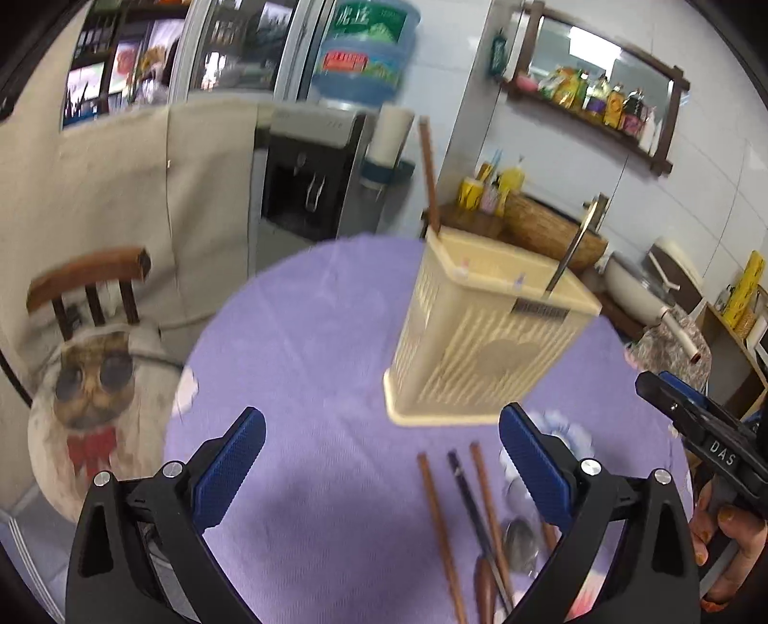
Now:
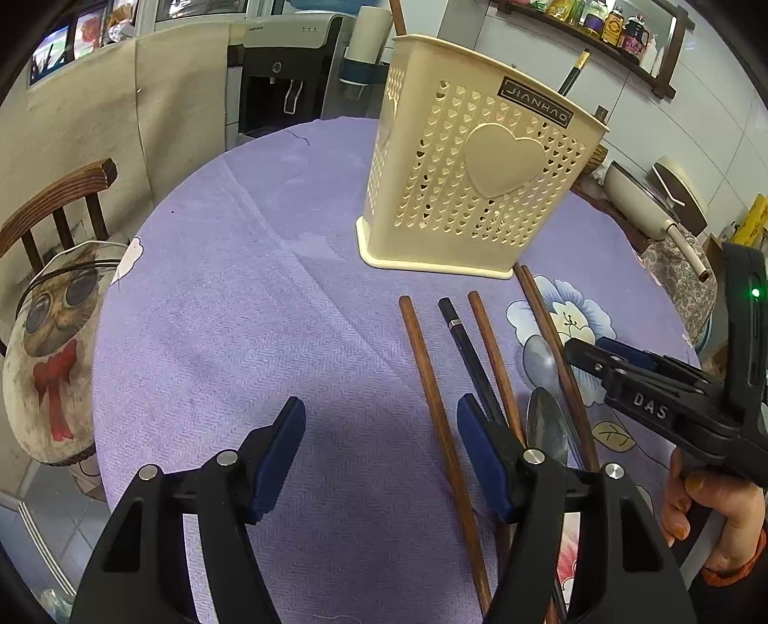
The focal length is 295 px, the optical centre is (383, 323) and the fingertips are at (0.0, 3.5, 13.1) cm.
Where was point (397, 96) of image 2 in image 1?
[430, 309]
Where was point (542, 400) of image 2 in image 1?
[520, 525]
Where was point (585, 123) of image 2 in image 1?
[579, 314]
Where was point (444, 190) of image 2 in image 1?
[459, 378]
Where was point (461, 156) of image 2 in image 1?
[476, 355]
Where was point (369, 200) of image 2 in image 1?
[396, 365]
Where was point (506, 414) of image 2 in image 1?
[491, 535]
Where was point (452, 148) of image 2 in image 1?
[469, 351]
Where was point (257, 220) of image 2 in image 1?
[298, 372]
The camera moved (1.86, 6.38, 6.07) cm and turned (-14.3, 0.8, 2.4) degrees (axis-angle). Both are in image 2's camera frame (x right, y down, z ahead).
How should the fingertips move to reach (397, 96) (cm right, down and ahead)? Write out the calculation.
Match in image 1: (430, 309)
Lens distortion: too large to triangulate
Estimated depth ≈ 12.3 cm
Right of the camera ≈ 0.8 cm
Down from the camera ≈ -12.1 cm
Offset = (right, down, depth) − fingertips = (0.8, -12.1, 12.3) − (0.0, 3.5, 13.1) = (0.8, -15.6, -0.8) cm
Between the fingers? no
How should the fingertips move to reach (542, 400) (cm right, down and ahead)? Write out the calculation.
Match in image 1: (520, 525)
Lens distortion: too large to triangulate
Estimated depth ≈ 14.8 cm
Right of the camera ≈ 9.2 cm
Down from the camera ≈ 4.4 cm
Offset = (right, down, depth) − fingertips = (9.2, 4.4, 14.8) − (0.0, 3.5, 13.1) = (9.2, 0.9, 1.7) cm
Between the fingers? no
